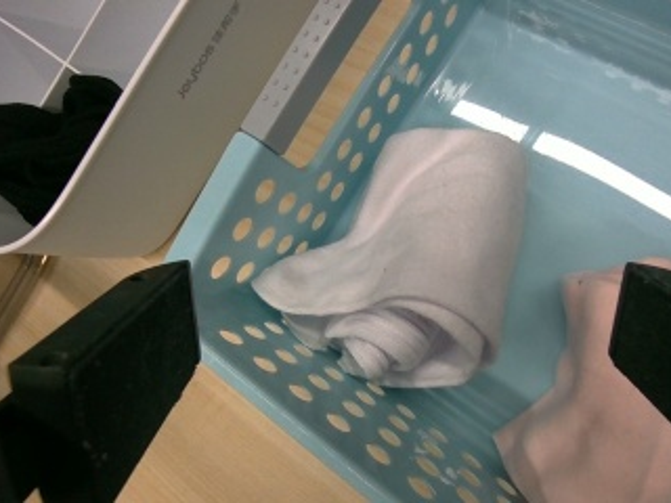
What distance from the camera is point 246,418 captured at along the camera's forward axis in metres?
0.23

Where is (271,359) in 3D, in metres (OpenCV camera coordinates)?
(-0.021, 0.036, 0.155)

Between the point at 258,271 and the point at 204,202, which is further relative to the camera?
the point at 258,271

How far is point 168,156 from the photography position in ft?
0.67

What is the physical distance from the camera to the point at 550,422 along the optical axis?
148 mm

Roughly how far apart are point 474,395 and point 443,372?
4.5cm

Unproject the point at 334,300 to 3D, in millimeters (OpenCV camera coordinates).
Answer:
(0, 17, 156)

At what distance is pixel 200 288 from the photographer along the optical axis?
0.15 metres

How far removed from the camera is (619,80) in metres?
0.19

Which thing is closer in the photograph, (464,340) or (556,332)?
(464,340)

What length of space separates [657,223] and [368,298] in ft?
0.42

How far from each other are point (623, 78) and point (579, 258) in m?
0.08

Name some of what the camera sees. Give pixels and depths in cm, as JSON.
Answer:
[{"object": "blue basket", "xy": [590, 126], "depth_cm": 18.9}]

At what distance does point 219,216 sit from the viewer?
0.480 feet

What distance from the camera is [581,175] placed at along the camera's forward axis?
18.8cm

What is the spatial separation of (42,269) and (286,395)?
0.21 metres

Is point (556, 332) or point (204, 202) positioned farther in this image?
point (556, 332)

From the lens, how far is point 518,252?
192mm
